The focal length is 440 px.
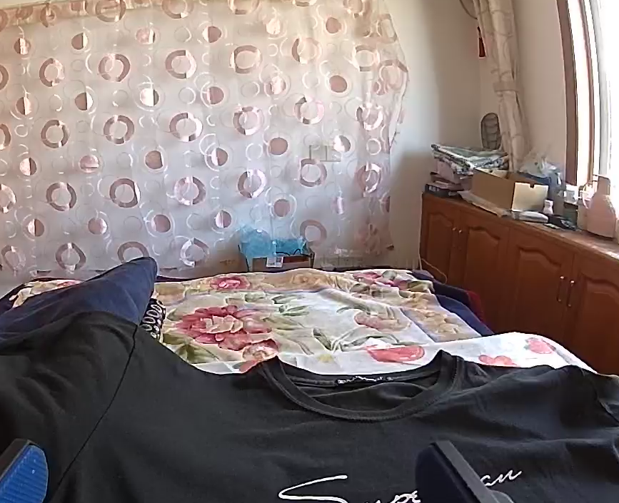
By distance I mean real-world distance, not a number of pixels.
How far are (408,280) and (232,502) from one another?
1380 mm

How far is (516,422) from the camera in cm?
36.1

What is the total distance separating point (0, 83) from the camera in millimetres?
1699

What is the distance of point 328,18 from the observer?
81.55 inches

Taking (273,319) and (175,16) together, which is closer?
(273,319)

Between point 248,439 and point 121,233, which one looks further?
point 121,233

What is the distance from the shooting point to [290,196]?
2.233 metres

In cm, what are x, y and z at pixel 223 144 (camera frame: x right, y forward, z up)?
(-39.9, 208.9, 52.8)

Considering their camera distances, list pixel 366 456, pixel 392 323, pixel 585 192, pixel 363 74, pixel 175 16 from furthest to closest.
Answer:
pixel 363 74
pixel 175 16
pixel 585 192
pixel 392 323
pixel 366 456

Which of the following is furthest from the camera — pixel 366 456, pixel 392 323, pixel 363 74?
pixel 363 74

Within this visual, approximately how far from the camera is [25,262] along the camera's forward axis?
1.935 m

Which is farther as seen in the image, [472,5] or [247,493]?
[472,5]

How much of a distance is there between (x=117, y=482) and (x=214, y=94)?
6.675 feet

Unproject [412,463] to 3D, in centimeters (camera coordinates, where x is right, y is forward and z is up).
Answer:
(8.8, 31.9, -16.4)

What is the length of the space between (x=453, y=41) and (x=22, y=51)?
2284mm

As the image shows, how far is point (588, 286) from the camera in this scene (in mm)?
1344

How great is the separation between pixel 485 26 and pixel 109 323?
7.929ft

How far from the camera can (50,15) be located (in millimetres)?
1697

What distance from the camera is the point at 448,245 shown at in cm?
222.1

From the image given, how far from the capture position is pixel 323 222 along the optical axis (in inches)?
90.59

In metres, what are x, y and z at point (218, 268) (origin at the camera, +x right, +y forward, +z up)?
(-0.458, 2.212, -0.084)

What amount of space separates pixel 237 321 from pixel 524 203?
135.5 cm

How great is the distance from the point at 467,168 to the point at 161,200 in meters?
1.501
